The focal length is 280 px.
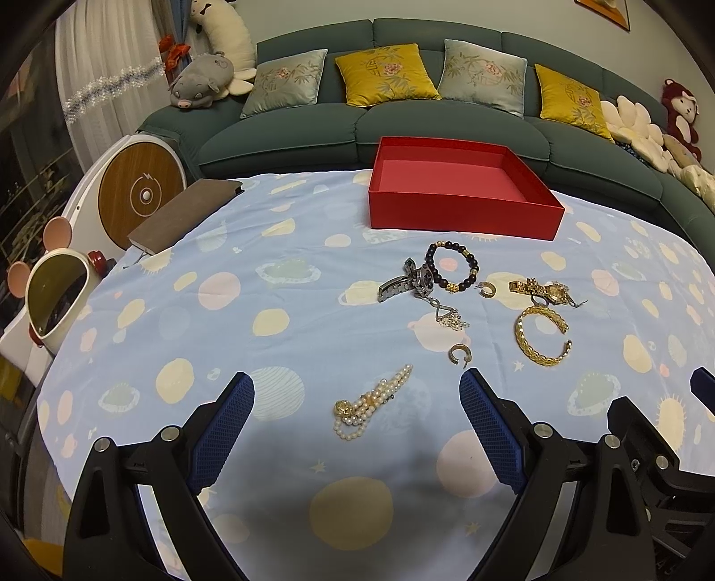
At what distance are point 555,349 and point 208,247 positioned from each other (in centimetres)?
41.2

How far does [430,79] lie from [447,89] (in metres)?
0.10

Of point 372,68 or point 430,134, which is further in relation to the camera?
point 372,68

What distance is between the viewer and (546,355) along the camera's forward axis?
0.19 metres

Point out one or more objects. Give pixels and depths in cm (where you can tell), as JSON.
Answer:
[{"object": "matt cloth tablecloth", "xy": [277, 286], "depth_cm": 27.2}, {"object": "glossy gold-metal bangle", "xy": [542, 335]}]

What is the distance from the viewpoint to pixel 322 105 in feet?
3.32

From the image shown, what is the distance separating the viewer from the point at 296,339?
0.23 meters

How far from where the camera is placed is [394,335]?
223 mm

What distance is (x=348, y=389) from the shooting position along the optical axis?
0.19 metres

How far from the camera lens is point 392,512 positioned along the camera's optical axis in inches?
5.21

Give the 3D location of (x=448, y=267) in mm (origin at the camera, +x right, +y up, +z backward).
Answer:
(92, 34, -272)

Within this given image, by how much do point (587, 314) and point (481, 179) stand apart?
0.29 m

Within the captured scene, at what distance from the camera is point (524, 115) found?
939 millimetres

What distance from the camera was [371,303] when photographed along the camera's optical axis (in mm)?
249

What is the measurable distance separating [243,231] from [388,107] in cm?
90.1

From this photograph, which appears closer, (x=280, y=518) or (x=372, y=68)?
(x=280, y=518)

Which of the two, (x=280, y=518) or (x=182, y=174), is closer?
(x=280, y=518)

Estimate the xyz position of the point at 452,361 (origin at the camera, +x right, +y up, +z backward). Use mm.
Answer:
(72, -47, -202)
